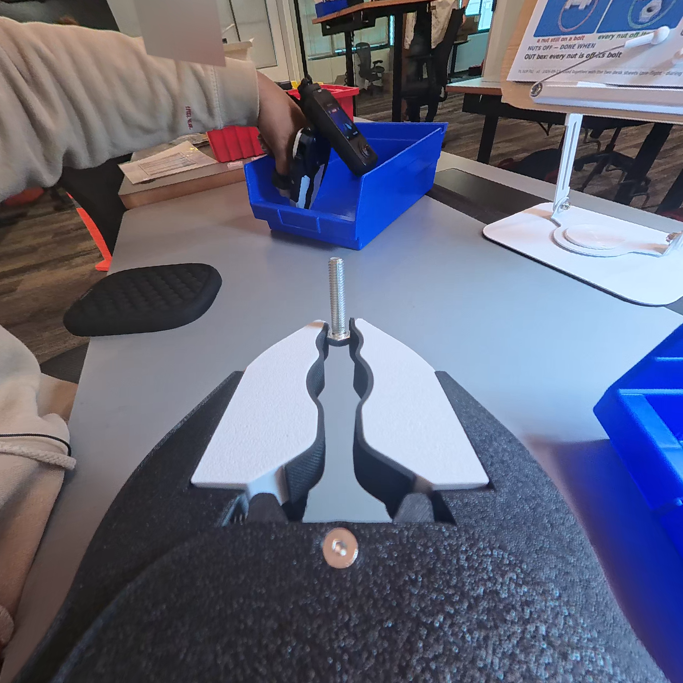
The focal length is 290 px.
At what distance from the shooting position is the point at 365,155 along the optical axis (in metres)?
0.386

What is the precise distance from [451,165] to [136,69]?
1.930 ft

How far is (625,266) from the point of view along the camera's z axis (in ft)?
1.106

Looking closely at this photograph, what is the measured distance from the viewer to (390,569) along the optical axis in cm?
4.7

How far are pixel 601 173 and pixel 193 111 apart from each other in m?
3.198

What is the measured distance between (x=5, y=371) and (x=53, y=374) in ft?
0.710

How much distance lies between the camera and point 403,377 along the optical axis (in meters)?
0.093

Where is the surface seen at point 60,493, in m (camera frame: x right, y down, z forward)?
(-0.212, 0.115, 0.221)

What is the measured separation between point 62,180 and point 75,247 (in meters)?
2.192

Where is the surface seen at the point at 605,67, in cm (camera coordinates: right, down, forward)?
(24.7, -25.6, 27.6)

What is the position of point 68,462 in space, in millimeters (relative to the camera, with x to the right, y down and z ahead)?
(-206, 91, 220)

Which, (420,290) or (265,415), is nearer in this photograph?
(265,415)

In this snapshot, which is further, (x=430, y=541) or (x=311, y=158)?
(x=311, y=158)

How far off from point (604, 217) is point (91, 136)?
659mm

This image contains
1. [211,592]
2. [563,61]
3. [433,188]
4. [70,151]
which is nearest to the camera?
[211,592]

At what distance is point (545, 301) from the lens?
0.315 metres

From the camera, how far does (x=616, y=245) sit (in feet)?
1.173

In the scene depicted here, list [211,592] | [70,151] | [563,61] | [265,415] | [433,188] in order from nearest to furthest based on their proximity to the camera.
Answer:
[211,592]
[265,415]
[563,61]
[70,151]
[433,188]

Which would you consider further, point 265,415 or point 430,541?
point 265,415

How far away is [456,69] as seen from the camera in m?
4.829

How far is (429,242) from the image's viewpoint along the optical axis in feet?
1.404

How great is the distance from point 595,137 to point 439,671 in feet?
10.256

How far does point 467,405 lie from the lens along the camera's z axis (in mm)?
83
